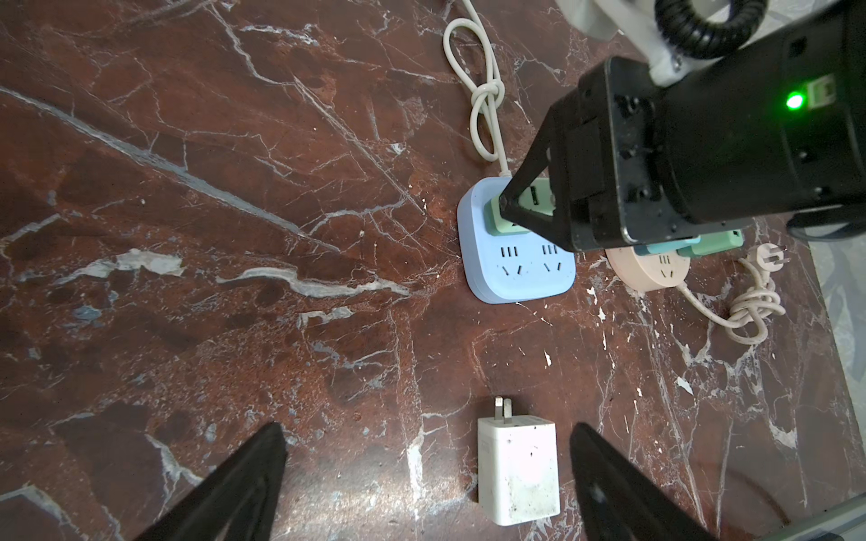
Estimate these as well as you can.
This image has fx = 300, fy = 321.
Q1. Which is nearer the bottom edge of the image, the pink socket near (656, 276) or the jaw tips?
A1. the jaw tips

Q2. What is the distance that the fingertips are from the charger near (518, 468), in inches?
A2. 6.0 in

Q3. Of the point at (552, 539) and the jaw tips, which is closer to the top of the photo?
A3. the jaw tips

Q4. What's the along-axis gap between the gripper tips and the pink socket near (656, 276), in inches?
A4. 8.2 in

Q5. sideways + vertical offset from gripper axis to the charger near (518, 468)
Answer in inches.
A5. right: 2.4 in, down: 4.7 in

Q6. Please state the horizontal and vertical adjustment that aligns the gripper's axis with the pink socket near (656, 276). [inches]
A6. right: 9.2 in, down: 2.2 in

